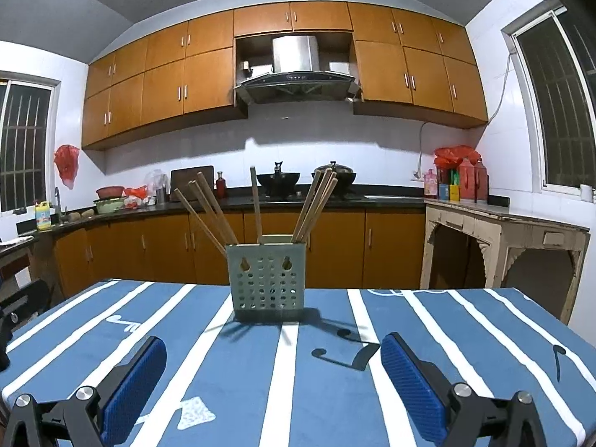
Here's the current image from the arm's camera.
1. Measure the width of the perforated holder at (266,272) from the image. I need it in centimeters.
I'd put it at 13.0 centimeters.
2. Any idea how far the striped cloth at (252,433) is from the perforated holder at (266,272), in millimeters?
About 266 millimeters apart.
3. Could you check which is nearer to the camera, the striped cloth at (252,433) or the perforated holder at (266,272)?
Going with the striped cloth.
